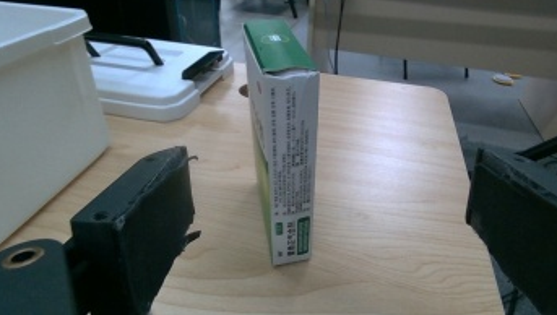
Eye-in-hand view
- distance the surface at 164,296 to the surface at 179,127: 20.5 cm
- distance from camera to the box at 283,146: 18.6 cm
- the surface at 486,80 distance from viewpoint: 207.7 cm
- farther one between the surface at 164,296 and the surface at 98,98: the surface at 98,98
